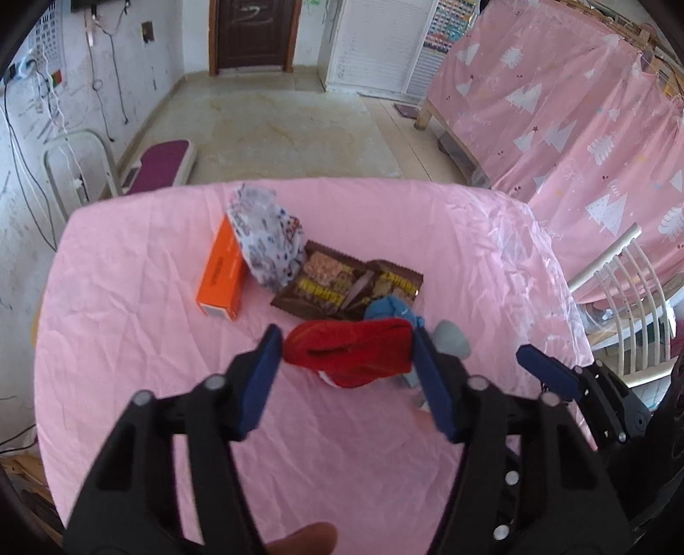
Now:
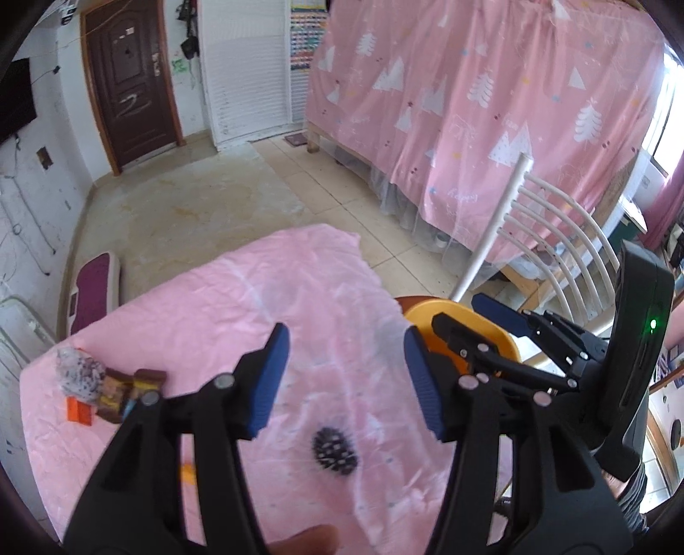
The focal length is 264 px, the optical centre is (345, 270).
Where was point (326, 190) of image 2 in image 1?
[425, 169]
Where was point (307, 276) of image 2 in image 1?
[533, 240]
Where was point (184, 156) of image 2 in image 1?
[288, 82]
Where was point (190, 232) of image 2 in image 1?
[281, 153]
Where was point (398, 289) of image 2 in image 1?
hidden
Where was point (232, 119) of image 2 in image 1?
[351, 67]
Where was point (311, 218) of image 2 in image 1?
hidden
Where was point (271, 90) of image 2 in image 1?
[398, 56]
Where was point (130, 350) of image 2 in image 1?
[354, 231]
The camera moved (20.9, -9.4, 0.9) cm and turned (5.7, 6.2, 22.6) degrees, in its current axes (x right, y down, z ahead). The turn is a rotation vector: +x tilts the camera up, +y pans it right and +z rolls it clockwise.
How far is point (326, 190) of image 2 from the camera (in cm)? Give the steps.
Same point in image 1: (425, 169)
Lens distortion: too large to triangulate
Depth ~ 166.6 cm
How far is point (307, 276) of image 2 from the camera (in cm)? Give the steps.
Same point in image 1: (533, 240)
Lens distortion: too large to triangulate
Depth ~ 27.4 cm
